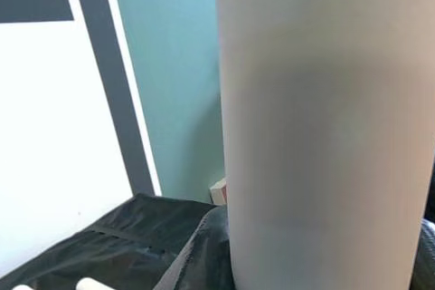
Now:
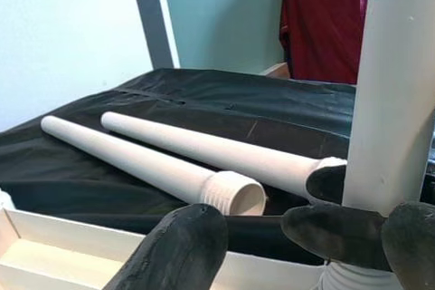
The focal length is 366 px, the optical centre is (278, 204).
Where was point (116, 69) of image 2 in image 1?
[92, 200]
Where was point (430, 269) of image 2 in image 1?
on the gripper
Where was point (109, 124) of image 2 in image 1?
out of view
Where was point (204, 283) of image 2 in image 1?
on the gripper
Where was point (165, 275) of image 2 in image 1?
on the gripper
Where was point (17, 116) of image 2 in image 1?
out of view
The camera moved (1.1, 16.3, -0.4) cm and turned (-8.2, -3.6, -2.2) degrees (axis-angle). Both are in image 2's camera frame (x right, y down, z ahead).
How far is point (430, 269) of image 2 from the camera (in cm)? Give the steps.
Match in image 1: it moves with the camera, so can't triangulate
Depth by eye ~ 7.9 cm
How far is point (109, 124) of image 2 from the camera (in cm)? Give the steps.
Match in image 1: out of view, so can't triangulate
Depth by eye ~ 54.0 cm
